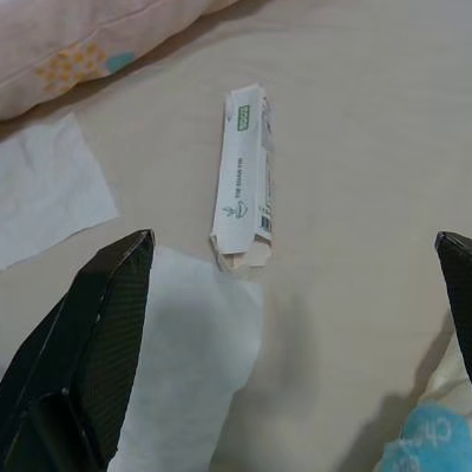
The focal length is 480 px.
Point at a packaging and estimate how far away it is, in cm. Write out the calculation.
Location: (242, 223)
Endpoints: (219, 176), (271, 177)
Span in pixels = √((271 − 219)² + (177 − 176)²) = 52 px
True span ≈ 3.9 cm
Distance = focal length × true span / span in pixels = 480 × 3.9 / 52 = 36.0 cm
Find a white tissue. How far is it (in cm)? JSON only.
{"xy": [40, 188], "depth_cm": 37.3}
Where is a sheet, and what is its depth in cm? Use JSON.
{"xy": [428, 64], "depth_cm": 46.1}
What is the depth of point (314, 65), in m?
0.446
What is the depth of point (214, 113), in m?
0.412
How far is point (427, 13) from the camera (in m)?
0.502
